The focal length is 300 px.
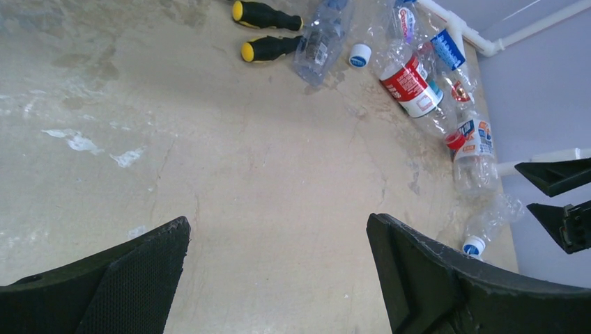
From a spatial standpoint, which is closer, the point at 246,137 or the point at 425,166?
the point at 246,137

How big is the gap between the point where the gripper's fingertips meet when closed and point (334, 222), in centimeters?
25.4

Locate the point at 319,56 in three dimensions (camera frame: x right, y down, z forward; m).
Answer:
(0.025, -0.146, 0.384)

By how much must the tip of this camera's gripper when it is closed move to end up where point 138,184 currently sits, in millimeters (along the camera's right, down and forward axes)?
(-139, -11, 122)

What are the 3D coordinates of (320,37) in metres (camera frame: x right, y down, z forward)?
(0.026, -0.174, 0.391)

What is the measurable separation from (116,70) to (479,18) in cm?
88.1

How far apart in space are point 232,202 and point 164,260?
0.669ft

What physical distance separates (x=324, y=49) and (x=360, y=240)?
0.261 metres

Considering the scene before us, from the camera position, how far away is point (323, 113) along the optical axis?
42.2cm

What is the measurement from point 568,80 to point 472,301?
0.874 m

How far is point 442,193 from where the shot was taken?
1.818 feet

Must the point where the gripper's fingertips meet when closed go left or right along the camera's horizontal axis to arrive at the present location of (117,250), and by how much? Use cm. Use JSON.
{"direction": "left", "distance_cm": 5.1}

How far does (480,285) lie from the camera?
0.065 meters

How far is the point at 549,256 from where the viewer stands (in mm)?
671

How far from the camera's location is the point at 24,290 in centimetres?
6.2

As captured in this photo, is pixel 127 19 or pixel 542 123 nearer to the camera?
pixel 127 19

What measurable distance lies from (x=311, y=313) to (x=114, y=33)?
1.178 feet

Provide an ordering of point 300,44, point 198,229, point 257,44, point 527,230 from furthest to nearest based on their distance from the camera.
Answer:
point 527,230, point 300,44, point 257,44, point 198,229

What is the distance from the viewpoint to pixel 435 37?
1.889ft

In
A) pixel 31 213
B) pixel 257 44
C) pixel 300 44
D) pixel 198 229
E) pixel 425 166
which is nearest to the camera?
pixel 31 213

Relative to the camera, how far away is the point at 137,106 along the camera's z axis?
0.283m

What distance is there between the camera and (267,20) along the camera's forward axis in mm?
368

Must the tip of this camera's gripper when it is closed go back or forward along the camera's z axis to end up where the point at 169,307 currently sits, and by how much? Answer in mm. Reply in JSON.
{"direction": "back", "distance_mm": 28}

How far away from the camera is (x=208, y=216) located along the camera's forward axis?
0.301 meters

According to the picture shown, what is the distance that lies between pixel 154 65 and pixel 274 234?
0.714 ft

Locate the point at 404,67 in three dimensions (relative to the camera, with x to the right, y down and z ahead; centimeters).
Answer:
(16.5, -16.1, 47.0)

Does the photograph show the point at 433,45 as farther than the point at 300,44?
Yes
